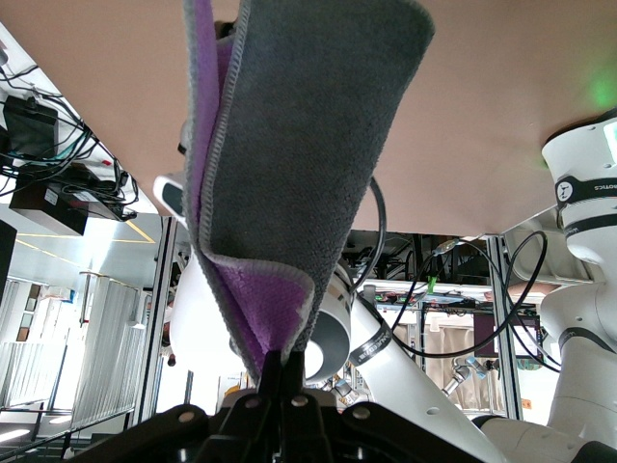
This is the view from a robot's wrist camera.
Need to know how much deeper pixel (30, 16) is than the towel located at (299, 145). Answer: The gap is 0.358 m.
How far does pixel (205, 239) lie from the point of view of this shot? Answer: Looks like 0.157 m.
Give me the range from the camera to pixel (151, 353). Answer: It's about 1.274 m away.
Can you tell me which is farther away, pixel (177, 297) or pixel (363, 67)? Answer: The farther one is pixel (177, 297).
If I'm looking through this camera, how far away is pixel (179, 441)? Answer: Estimated at 0.101 m.
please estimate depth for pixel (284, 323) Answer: Somewhere near 0.152 m.
